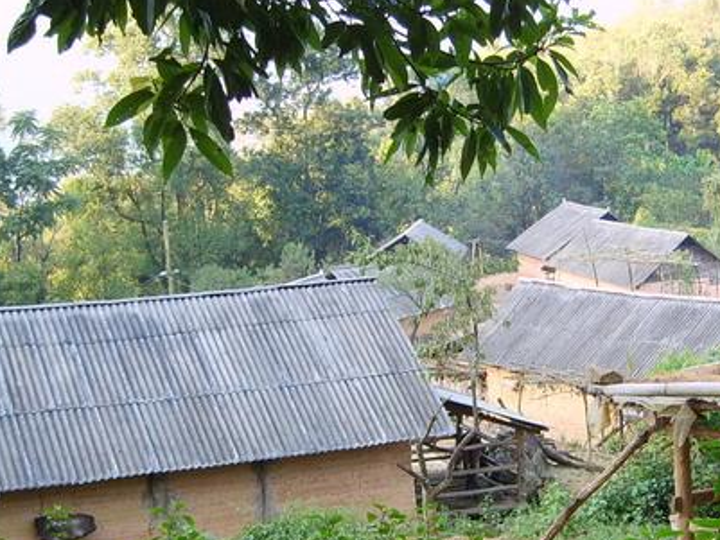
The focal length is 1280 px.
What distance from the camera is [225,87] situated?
2.64 metres

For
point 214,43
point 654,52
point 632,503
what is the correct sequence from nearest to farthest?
point 214,43
point 632,503
point 654,52

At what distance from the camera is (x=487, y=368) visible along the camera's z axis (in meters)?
27.8

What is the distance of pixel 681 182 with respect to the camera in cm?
4697

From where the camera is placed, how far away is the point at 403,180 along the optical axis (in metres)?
40.6

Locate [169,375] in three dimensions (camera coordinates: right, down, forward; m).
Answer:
(-2.71, 1.53, 18.63)

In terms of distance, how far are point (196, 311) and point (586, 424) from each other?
8210 mm

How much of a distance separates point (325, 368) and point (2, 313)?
494 cm

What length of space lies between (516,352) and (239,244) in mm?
11726

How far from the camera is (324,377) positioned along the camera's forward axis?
18.7 m

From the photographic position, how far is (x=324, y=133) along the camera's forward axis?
124 feet

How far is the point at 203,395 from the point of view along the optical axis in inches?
721

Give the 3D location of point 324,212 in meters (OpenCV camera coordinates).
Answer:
(-1.04, -1.68, 38.26)

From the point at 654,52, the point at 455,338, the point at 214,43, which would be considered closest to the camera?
the point at 214,43

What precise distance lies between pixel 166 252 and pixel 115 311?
1502 centimetres

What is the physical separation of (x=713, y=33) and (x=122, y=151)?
32.6 m

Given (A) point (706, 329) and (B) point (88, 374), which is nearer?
(B) point (88, 374)

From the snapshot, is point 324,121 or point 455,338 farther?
point 324,121

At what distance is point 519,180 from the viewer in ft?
153

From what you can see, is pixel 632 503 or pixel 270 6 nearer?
pixel 270 6

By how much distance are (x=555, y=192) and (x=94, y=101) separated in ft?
66.1

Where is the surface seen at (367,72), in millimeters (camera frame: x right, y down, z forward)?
(16, -391, 2582)

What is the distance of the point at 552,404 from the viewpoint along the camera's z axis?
25974mm
